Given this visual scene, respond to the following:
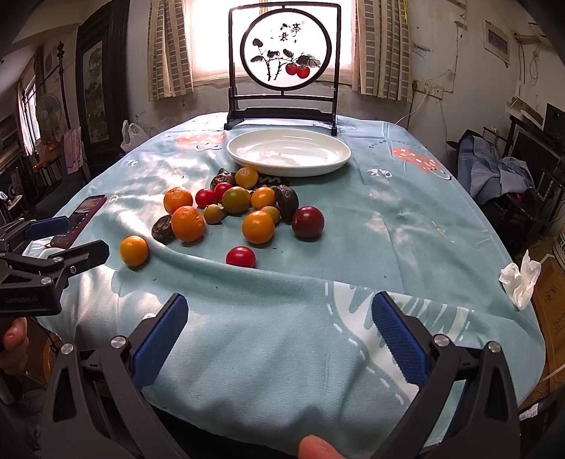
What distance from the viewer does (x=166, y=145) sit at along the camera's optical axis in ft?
1.776

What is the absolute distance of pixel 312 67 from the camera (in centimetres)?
53.8

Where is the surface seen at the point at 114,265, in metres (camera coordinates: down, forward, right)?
(0.047, 0.228, -0.222)

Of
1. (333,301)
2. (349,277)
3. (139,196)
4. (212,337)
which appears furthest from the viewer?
(139,196)

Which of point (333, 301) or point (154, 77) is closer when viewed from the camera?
point (333, 301)

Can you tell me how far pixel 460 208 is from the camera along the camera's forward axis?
0.315m

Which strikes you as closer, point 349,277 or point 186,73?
point 349,277

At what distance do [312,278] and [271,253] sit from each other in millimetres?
67

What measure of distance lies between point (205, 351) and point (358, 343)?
0.121 metres

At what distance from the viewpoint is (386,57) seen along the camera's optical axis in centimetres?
76.4

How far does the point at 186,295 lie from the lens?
0.661 feet

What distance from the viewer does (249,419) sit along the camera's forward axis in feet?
0.357

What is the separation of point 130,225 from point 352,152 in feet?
1.561

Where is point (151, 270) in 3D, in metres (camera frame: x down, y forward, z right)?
(0.048, 0.226, -0.155)

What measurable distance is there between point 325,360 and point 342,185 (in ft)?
0.968

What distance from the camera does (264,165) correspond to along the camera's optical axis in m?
0.348

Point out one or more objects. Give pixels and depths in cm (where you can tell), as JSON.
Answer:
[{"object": "lone red tomato", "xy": [241, 256], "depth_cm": 22.1}, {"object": "crumpled tissue", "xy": [521, 281]}]

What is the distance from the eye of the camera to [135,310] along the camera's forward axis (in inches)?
6.52
